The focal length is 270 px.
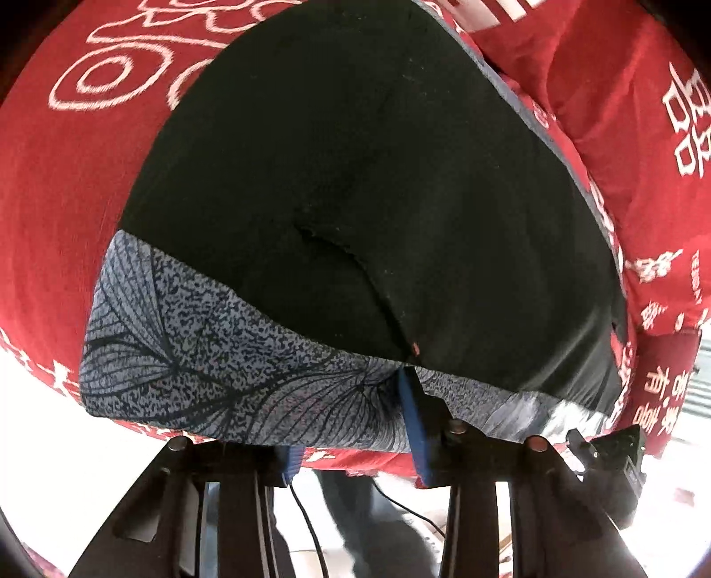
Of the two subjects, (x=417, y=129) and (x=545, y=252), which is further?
(x=545, y=252)

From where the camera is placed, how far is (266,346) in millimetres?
74

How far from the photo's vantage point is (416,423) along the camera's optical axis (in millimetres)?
80

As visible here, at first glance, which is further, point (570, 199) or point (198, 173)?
point (570, 199)

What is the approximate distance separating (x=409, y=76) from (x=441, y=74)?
40mm

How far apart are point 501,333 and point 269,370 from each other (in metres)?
0.119

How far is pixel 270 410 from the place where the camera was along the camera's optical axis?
0.071m

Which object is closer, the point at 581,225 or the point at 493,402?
the point at 493,402

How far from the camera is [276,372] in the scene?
7.5 cm

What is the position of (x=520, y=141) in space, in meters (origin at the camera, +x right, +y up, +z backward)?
(0.139, 0.137, -0.172)

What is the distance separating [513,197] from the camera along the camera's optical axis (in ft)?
0.456

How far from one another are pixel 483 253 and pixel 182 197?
4.86 inches

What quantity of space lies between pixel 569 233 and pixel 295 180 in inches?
9.64

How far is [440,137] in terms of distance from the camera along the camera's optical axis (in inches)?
4.13

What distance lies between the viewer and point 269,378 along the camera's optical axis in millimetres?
73

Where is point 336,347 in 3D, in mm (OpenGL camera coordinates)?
(-7, -15, -91)

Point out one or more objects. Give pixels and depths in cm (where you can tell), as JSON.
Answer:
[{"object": "grey-blue leaf-print waistband", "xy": [213, 356], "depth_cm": 6.4}, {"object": "folded red cloth", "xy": [622, 111]}, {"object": "pants", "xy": [365, 187], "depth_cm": 8.7}]

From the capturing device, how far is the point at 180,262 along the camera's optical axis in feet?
0.202
